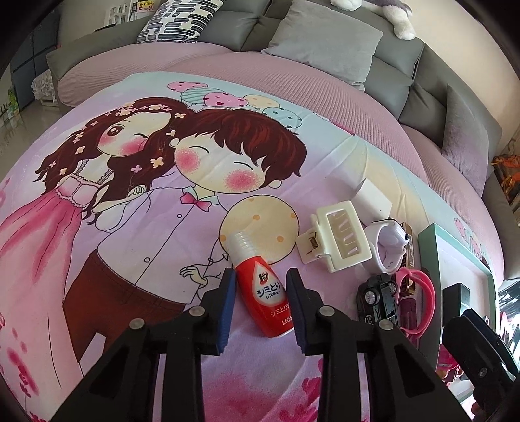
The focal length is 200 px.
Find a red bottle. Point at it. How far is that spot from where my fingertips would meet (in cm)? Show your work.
Where the fingertips would meet: pixel (258, 275), depth ~ 13.1 cm
Red bottle: pixel (262, 289), depth ~ 11.1 cm
Ahead = object depth - fingertip depth = 11.1 - 13.1 = -2.0 cm
Right of the fingertips ~ 0.2 cm
Down from the fingertips ~ 0.3 cm
Straight-line distance = sqrt(ahead**2 + right**2 + down**2) = sqrt((-2.0)**2 + 0.2**2 + 0.3**2) = 2.0 cm
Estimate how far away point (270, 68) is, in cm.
41.5
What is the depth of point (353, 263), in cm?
13.2
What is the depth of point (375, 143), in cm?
33.7
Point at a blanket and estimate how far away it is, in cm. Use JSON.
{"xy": [122, 208], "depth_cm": 13.3}
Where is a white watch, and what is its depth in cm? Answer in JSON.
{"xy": [387, 238], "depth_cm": 16.0}
